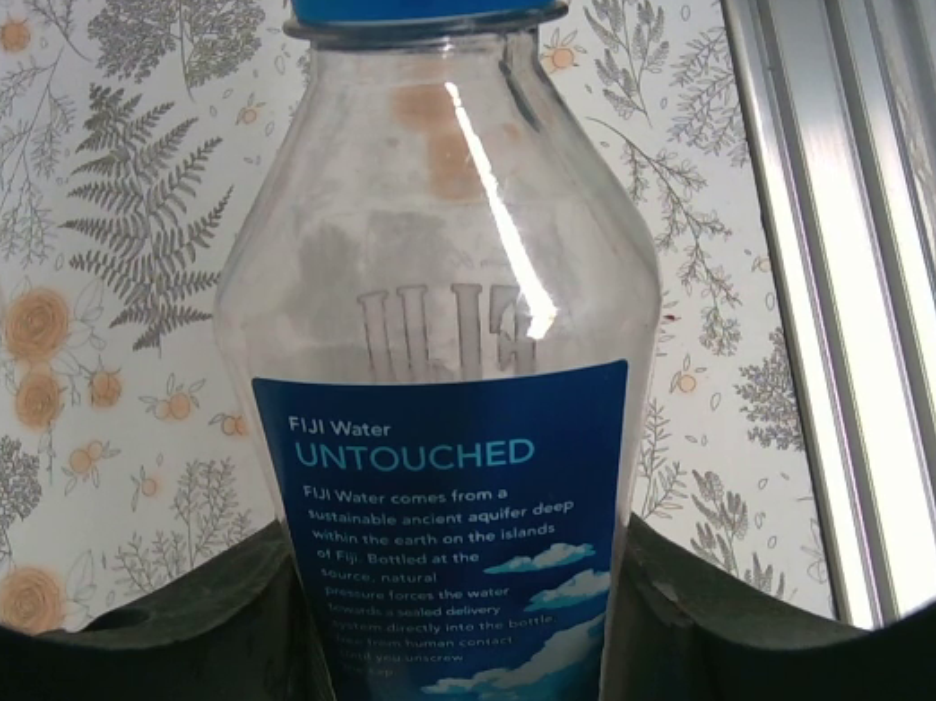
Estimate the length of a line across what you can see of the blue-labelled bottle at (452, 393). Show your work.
Real size ≈ 4.7 cm
Edge pixels: (237, 393), (644, 393)
Size in the image = 644 − 237 = 407 px
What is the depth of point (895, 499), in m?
0.292
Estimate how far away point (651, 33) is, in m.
0.336
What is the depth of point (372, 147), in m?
0.074
